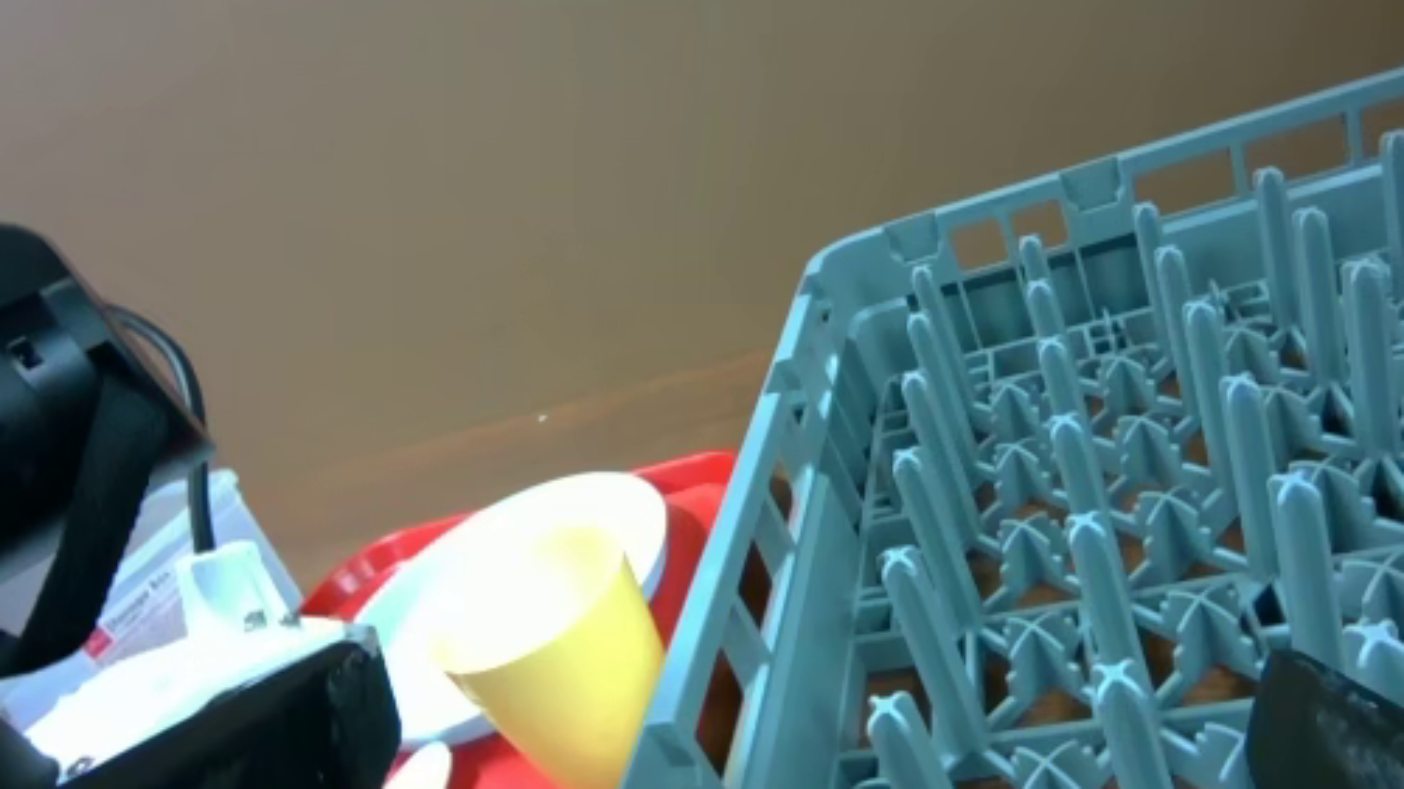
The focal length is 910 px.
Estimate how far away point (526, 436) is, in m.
0.691
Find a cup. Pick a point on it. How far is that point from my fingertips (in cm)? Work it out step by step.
Where the fingertips would meet: at (812, 691), depth ≈ 9.5 cm
Cup: at (557, 683), depth ≈ 30.2 cm
Ahead = object depth − fingertip depth = 30.2 − 9.5 = 20.7 cm
Right of the fingertips ≈ -8.5 cm
Down from the fingertips ≈ 7.4 cm
Total distance = √(ahead² + right² + down²) = √(20.7² + (-8.5)² + 7.4²) = 23.6 cm
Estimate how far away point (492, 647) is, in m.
0.327
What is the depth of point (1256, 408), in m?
0.273
